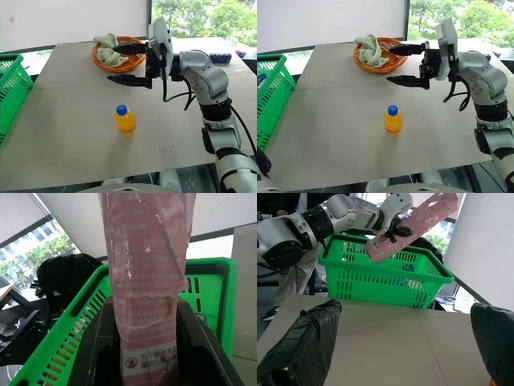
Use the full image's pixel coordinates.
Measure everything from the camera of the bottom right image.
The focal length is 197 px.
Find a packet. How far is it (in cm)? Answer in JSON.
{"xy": [412, 223], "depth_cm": 47.5}
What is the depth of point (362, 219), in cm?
38.2
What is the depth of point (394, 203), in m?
0.41
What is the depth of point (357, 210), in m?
0.35
